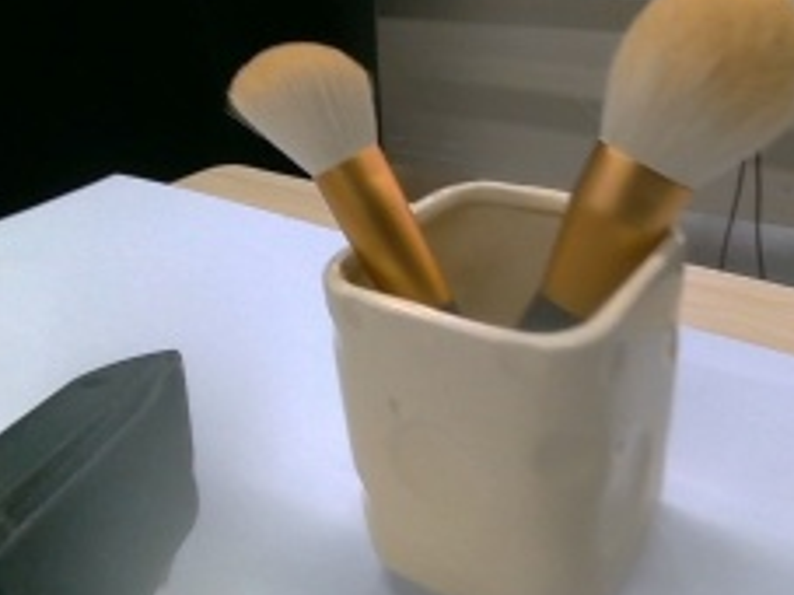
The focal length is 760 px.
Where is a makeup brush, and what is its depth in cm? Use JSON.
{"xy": [299, 92], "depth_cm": 18.3}
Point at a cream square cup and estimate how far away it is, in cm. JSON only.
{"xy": [505, 418], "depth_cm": 17.7}
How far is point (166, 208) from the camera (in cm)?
53.1
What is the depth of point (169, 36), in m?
1.302
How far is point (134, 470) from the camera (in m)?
0.076
